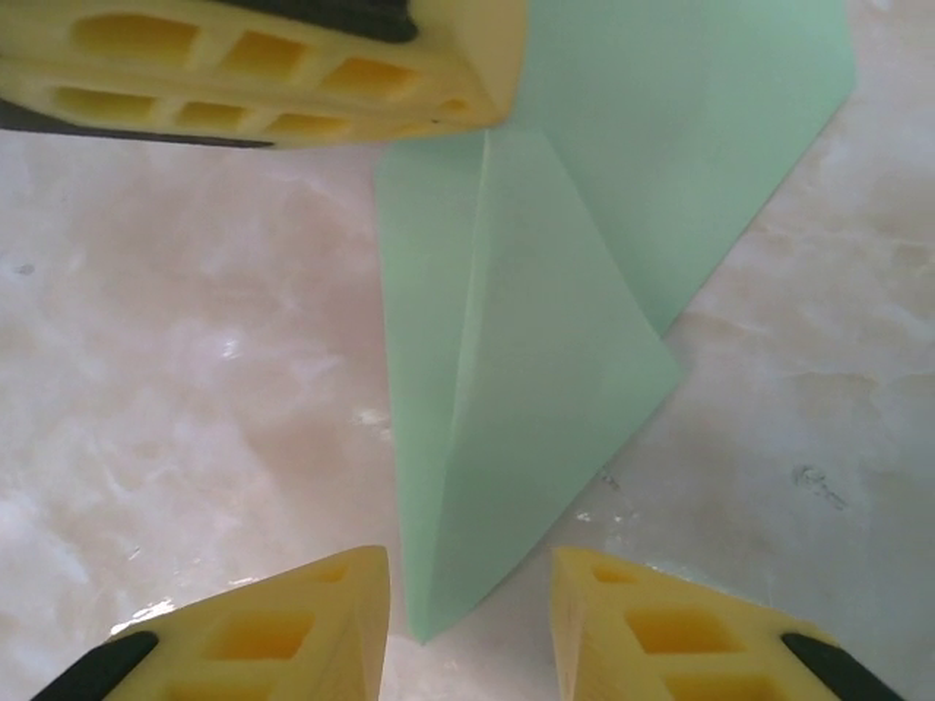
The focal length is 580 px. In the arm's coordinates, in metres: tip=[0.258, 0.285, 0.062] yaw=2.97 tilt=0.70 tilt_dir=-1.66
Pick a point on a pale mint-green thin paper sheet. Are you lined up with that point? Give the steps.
Pale mint-green thin paper sheet: at (550, 240)
Where the gripper would land if lowered straight down: (485, 548)
Error right in the image ≈ 0.019 m
Error up in the image ≈ 0.082 m
Image right, in the arm's axes = (cos(yaw), sin(yaw)) = (cos(2.97), sin(2.97)) = (-0.985, 0.171)
Image up, in the arm's axes = (-sin(yaw), cos(yaw)) = (-0.171, -0.985)
Move = error right * image right + error up * image up = 0.019 * (-0.985, 0.171) + 0.082 * (-0.171, -0.985) = (-0.033, -0.078) m
Target = tip + move = (0.258, 0.285) + (-0.033, -0.078) = (0.225, 0.207) m
Length of the move = sqrt((-0.033)^2 + (-0.078)^2) = 0.085 m
Lined up (within 0.02 m)? 0.085 >= 0.02, so no
